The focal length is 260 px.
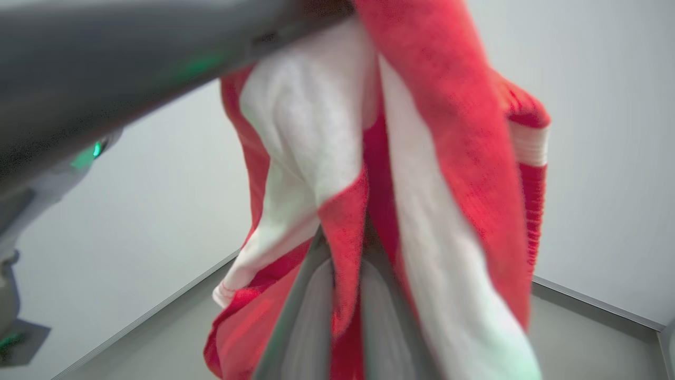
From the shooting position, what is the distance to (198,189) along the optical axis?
575 mm

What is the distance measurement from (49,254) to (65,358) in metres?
0.227

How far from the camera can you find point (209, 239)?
0.638 m

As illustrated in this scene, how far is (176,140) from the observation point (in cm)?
50.8

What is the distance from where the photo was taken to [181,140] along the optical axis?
0.514 m

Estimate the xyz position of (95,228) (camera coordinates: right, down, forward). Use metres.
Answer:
(-0.428, 0.071, 0.443)

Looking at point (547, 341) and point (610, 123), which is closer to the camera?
point (610, 123)

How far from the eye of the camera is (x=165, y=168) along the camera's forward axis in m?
0.506

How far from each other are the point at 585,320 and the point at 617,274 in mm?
163

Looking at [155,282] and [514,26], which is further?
[155,282]

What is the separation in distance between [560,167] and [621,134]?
9.8 centimetres

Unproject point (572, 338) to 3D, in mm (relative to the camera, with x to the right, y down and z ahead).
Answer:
(521, 331, 544)

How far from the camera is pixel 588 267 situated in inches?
20.21

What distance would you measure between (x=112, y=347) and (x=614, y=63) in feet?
3.629

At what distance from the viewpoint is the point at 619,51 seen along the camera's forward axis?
36.5 centimetres

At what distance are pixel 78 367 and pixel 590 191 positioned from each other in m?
1.088

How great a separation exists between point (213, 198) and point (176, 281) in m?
0.213

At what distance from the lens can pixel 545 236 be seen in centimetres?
53.8

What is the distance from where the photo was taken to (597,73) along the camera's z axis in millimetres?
391

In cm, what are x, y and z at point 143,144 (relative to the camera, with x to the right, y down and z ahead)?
(-35.3, -8.0, 46.3)

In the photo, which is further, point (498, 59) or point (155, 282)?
point (155, 282)
